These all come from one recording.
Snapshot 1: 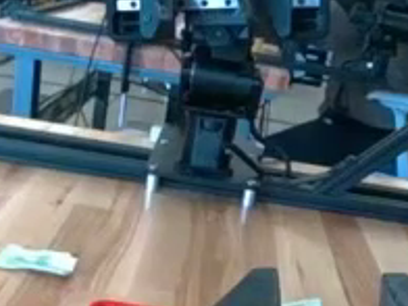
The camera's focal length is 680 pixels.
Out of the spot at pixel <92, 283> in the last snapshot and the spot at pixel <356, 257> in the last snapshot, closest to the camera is the spot at pixel <92, 283> in the last snapshot.
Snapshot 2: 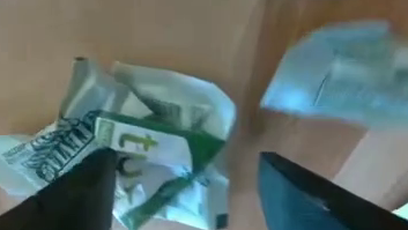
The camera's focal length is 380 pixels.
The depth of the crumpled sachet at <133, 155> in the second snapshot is 4.1 inches.
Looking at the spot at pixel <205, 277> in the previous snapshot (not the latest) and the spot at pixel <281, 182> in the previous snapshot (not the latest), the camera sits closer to the spot at pixel <205, 277> in the previous snapshot (not the latest).
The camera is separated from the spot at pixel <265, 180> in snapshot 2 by 4.3 inches.
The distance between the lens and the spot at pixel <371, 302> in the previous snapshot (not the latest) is 21.5 inches.
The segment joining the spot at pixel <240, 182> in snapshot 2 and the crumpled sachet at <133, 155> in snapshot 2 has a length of 1.6 inches.
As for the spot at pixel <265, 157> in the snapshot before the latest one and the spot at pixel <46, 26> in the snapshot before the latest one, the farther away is the spot at pixel <46, 26> in the snapshot before the latest one.
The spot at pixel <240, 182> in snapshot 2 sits 5.0 inches from the camera.
